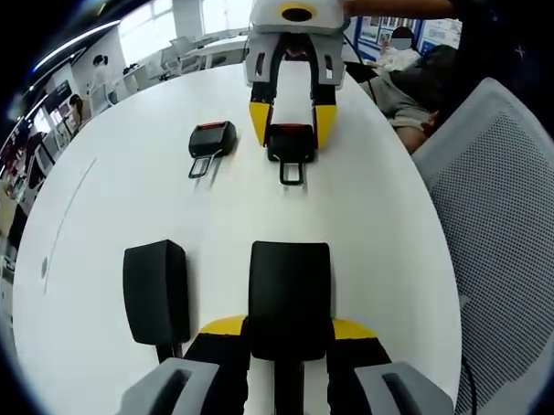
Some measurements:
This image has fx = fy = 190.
Q: Guess how far pixel (359, 103) is from the lens. Measure in cm. Return JSON.
A: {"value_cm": 30.3}
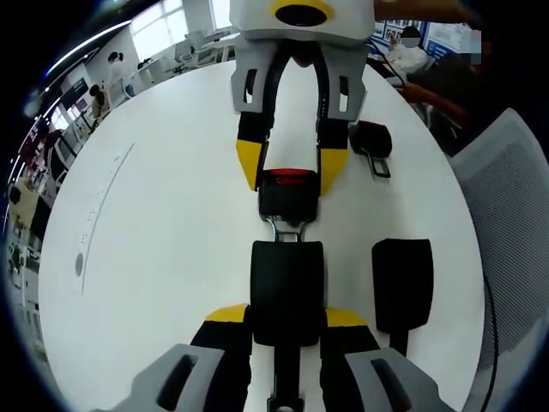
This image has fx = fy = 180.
Q: Guess how far pixel (223, 234) is from the lens. Measure in cm. Return JSON.
A: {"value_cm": 16.3}
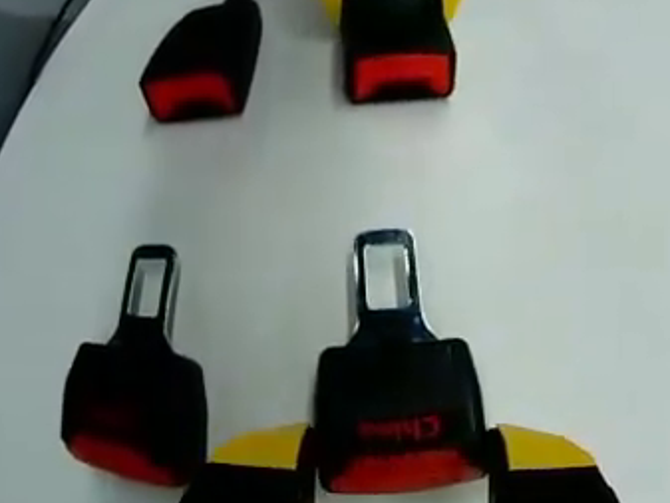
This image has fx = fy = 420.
Q: Guess how far pixel (412, 173) is from the lens. Measure in cm. Return JSON.
A: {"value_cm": 17.7}
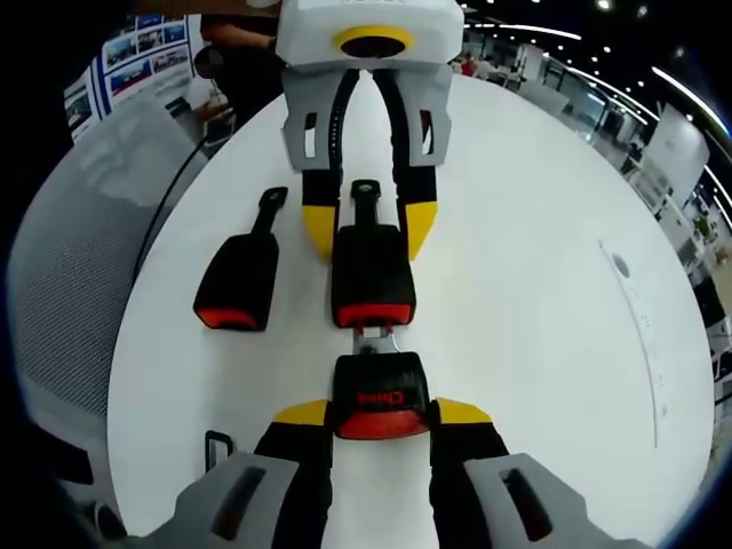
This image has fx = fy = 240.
Q: Guess how far pixel (190, 244) is from the lens. Measure in cm. Return JSON.
A: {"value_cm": 19.9}
